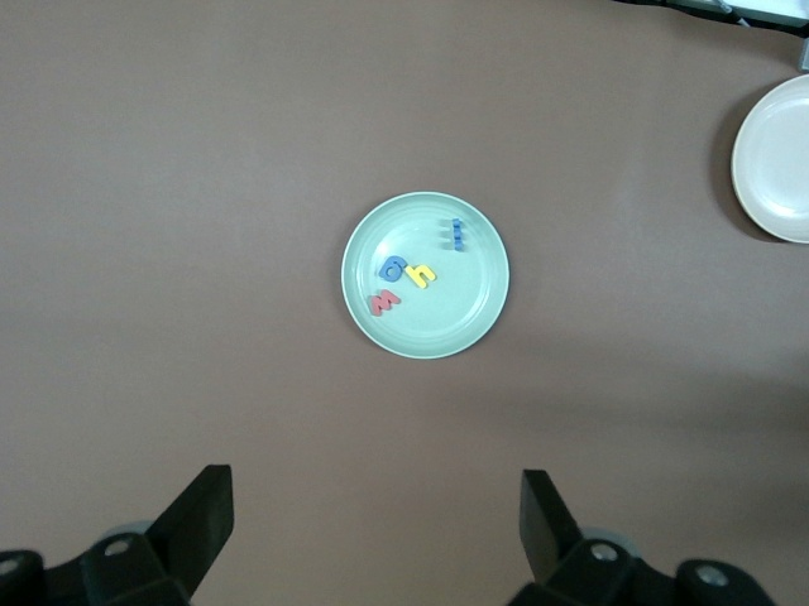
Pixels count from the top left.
> how wide the green plate is?
[A] 14 inches
[B] 26 inches
[C] 4 inches
[D] 8 inches
[D]
> Looking at this photo, what's the depth of the green plate?
[A] 23 inches
[B] 34 inches
[C] 48 inches
[D] 70 inches
[A]
